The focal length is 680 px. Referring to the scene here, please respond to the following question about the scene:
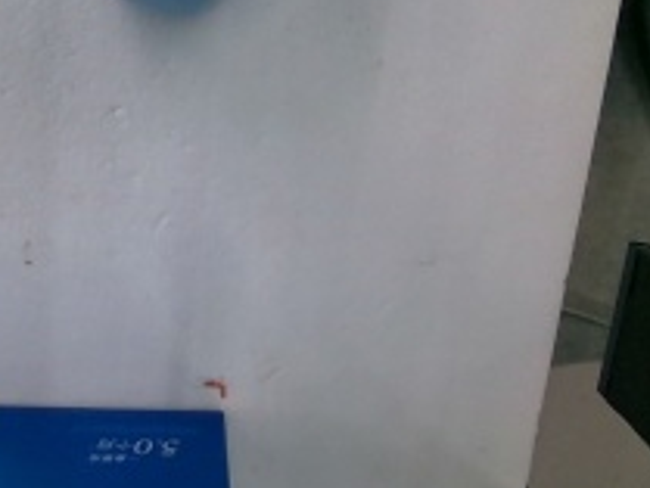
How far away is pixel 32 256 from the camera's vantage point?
0.250m

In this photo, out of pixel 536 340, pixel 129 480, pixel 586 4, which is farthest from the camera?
pixel 536 340

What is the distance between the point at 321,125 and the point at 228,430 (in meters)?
0.134

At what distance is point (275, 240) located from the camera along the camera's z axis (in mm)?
267

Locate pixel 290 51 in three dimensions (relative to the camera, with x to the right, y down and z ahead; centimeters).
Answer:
(-1.3, -7.0, 24.8)

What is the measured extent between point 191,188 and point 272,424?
109 mm

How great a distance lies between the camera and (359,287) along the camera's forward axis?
0.915 ft

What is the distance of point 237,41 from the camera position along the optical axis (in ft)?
0.797

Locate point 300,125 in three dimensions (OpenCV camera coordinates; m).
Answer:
(-0.010, -0.044, 0.256)

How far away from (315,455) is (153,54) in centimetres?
18.1

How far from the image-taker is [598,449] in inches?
44.15

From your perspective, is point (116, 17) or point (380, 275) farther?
point (380, 275)

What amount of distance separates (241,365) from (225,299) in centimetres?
3.0

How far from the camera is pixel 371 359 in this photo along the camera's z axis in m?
0.289

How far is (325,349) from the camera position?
0.284 meters

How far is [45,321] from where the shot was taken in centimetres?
25.8

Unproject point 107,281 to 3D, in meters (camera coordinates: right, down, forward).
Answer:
(-0.086, 0.015, 0.258)

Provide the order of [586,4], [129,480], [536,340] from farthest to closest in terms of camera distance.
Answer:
[536,340] → [586,4] → [129,480]

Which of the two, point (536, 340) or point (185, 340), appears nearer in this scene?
point (185, 340)

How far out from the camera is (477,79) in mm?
264

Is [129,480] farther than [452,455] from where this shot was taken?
No

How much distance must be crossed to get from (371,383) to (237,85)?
13.7 centimetres

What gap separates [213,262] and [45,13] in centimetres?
11.0
